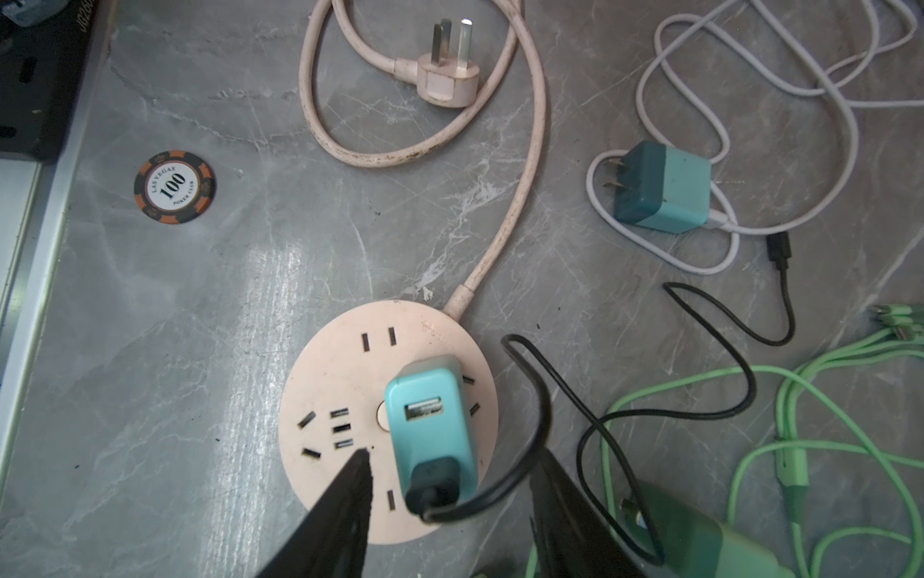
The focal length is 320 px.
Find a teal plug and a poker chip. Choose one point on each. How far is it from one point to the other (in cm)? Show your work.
Teal plug: at (662, 195), depth ≈ 18.3 cm
Poker chip: at (174, 181), depth ≈ 18.0 cm
Difference across the image ≈ 27.3 cm
Depth difference = 18.3 - 18.0 = 0.3 cm
Straight-line distance = sqrt(difference across the image^2 + depth difference^2) = sqrt(27.3^2 + 0.3^2) = 27.3 cm
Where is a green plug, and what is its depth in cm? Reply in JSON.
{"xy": [707, 550], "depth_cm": 14.2}
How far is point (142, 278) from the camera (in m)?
0.173
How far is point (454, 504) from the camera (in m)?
0.094
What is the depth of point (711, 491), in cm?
18.8
